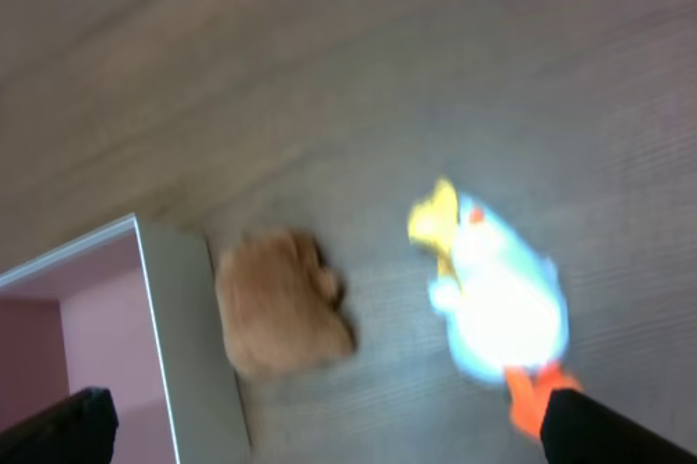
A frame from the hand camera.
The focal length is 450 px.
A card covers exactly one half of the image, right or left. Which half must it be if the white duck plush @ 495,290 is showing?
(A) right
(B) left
B
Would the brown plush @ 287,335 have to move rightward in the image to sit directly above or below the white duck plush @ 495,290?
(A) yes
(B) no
A
